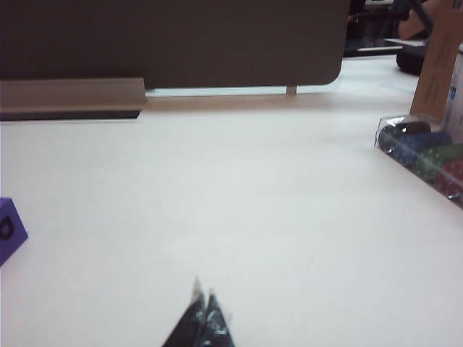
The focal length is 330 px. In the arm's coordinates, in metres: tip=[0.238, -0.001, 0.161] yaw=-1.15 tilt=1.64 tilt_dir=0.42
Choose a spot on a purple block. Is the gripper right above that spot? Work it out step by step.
Purple block: at (13, 234)
Where the gripper would land: below the image
Offset right in the image ≈ -0.212 m
Offset up in the image ≈ 0.183 m
Image right, in the arm's axes = (cos(yaw), sin(yaw)) = (cos(-1.15), sin(-1.15)) = (0.408, -0.913)
Image up, in the arm's axes = (-sin(yaw), cos(yaw)) = (0.913, 0.408)
Move = offset right × image right + offset up × image up = -0.212 × (0.408, -0.913) + 0.183 × (0.913, 0.408) = (0.081, 0.268) m
Goal = tip + move = (0.238, -0.001) + (0.081, 0.268) = (0.319, 0.267) m
Distance to move = √(0.081² + 0.268²) = 0.280 m
Lined up (within 0.02 m)? 0.280 ≥ 0.02, so no
